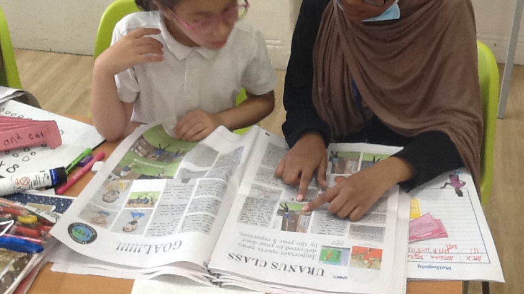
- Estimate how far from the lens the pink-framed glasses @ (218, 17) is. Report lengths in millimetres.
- The depth of the pink-framed glasses @ (218, 17) is 1580 millimetres.
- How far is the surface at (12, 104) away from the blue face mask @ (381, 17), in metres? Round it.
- Measured point to point, the surface at (12, 104) and the blue face mask @ (381, 17) are 0.71 metres apart.
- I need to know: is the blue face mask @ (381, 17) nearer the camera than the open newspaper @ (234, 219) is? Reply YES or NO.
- NO
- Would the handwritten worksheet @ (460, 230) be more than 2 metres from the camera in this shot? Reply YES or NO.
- NO
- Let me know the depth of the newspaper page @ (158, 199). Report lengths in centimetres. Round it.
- The newspaper page @ (158, 199) is at a depth of 142 centimetres.
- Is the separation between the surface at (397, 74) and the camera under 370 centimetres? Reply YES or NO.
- YES
